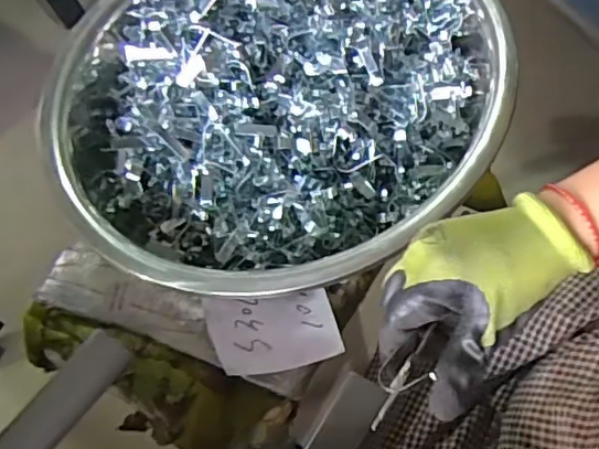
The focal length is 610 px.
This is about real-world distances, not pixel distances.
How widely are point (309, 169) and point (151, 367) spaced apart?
21.2cm

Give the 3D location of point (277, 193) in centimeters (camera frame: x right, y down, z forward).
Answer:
(-1.5, -2.4, 49.8)

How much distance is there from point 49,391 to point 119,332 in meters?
0.166

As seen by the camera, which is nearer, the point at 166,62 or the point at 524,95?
the point at 166,62

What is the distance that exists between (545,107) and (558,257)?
106.0 cm

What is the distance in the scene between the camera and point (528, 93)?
128.2cm

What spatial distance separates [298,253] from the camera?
48.2cm

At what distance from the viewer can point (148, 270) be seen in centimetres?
46.5

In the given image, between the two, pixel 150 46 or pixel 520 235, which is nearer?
pixel 520 235

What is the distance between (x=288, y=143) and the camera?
497 millimetres

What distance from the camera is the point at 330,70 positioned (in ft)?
1.711

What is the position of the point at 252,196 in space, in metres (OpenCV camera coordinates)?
(-0.035, -0.021, 0.499)

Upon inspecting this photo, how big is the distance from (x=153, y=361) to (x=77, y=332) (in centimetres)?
8.4

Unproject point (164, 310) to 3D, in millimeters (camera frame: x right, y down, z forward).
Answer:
(-112, 75, 552)

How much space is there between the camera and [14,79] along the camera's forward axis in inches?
67.06

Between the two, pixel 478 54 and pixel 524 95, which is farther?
pixel 524 95

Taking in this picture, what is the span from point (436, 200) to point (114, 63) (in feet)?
1.156

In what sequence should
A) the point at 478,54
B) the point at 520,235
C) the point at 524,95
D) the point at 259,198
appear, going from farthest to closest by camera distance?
1. the point at 524,95
2. the point at 478,54
3. the point at 259,198
4. the point at 520,235

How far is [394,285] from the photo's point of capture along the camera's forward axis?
1.125 ft

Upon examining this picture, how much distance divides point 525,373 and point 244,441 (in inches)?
9.43

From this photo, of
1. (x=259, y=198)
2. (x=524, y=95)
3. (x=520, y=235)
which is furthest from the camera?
(x=524, y=95)

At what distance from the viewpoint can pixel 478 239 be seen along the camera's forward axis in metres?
0.321

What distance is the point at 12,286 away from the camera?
142.2 cm
